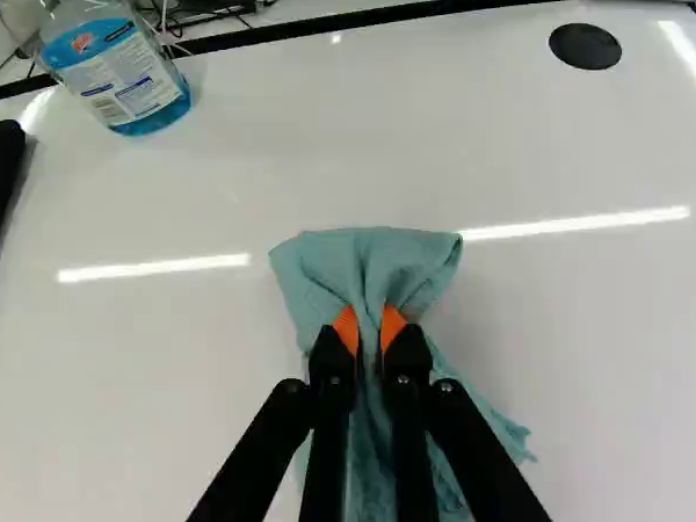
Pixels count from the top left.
[request] Estimate the true distance between the surface at 164,149 and the surface at 523,197. No need to be exact.
[reply] 42 cm
[request] How far does the surface at 302,512 lie from the point of view of this shot? No need to be exact.
[reply] 8 cm
[request] Is the surface at 523,197 or is the surface at 164,149 the farther one from the camera?
[reply] The surface at 164,149
[request] How far off is the surface at 616,514 from whoever took this picture? No need to be exact.
[reply] 18 cm
